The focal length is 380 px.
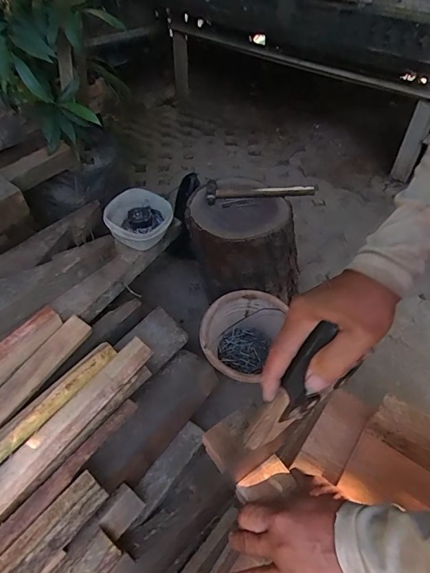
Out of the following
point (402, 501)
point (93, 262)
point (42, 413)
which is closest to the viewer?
point (402, 501)

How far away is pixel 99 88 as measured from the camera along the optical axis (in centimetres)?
140.7

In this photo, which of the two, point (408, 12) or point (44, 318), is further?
point (408, 12)

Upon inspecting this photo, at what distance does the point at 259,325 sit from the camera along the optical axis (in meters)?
1.141

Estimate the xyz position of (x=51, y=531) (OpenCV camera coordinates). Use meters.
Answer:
(-0.274, 0.410, 0.640)

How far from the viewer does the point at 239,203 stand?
1016mm

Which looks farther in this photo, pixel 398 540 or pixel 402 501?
pixel 402 501

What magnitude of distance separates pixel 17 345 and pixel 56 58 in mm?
858

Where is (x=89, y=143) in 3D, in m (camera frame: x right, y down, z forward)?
(-0.428, -0.489, 1.306)

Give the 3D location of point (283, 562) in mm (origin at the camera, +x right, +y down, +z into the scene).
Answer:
(63, 254, 352)

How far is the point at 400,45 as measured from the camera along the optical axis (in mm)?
1381

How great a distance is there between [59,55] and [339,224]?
3.716 ft

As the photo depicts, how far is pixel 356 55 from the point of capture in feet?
4.754

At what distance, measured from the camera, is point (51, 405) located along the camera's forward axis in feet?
2.480

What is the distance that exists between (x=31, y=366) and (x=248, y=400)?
55.6cm

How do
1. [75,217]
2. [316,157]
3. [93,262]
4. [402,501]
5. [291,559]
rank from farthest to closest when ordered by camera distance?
1. [316,157]
2. [75,217]
3. [93,262]
4. [402,501]
5. [291,559]

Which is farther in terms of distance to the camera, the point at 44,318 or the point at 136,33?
the point at 136,33

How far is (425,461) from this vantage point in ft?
1.503

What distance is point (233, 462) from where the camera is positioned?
438mm

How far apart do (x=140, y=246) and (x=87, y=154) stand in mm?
495

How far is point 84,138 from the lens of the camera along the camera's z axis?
1.270 metres

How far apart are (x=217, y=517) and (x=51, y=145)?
1.083 metres

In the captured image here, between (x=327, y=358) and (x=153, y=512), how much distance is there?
2.278 ft
